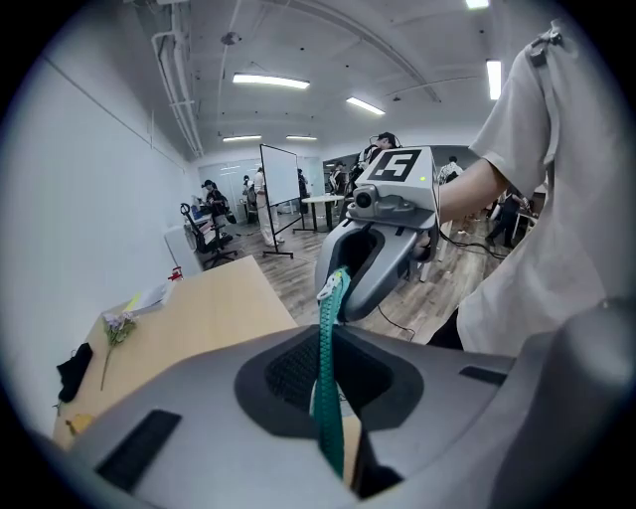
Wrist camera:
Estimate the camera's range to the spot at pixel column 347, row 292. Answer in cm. 11.6 cm.
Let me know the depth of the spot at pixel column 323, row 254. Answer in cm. 16.0 cm.
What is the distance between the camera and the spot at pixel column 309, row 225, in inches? 152.7 in.
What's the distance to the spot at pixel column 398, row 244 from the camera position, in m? 0.126 m.
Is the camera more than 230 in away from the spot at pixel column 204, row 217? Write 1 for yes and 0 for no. 0
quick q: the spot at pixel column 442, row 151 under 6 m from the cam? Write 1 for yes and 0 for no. 1
